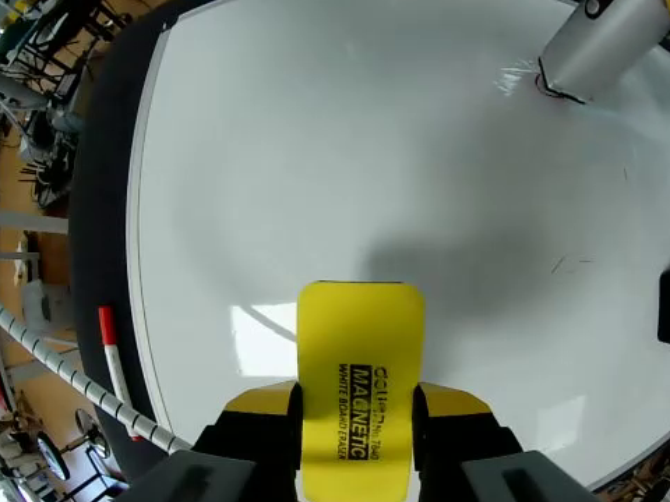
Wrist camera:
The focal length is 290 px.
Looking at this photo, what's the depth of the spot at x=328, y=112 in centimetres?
about 20 cm
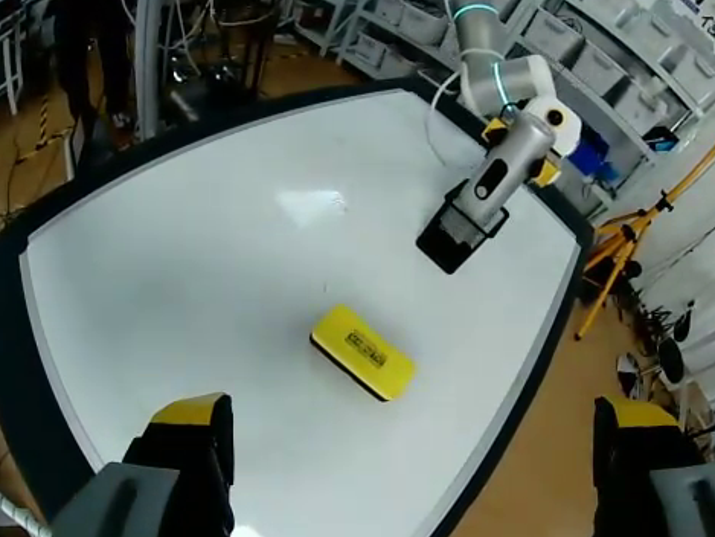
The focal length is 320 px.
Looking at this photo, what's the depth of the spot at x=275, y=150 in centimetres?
about 47 cm
